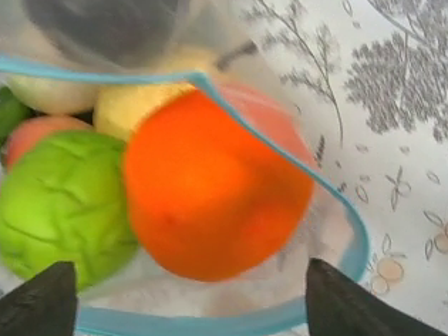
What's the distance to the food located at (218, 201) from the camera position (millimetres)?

196 millimetres.

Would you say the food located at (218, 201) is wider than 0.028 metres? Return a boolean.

True

